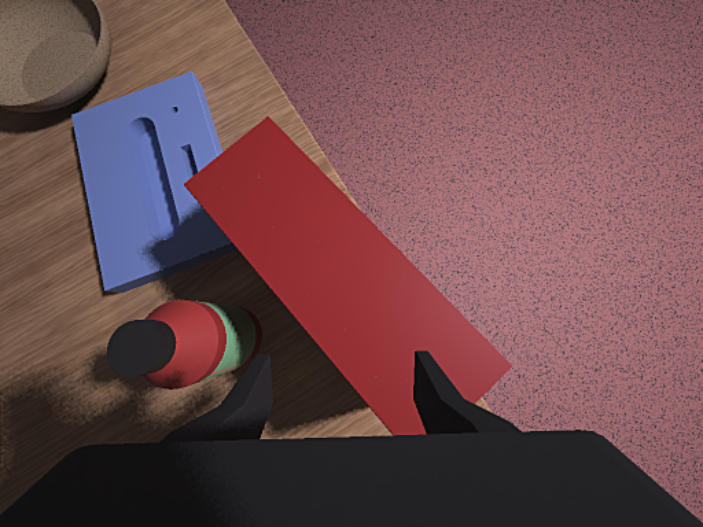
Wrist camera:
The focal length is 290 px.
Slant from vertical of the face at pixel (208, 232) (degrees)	90
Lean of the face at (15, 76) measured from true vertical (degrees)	65
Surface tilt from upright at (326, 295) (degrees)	90
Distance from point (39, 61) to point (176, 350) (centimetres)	42
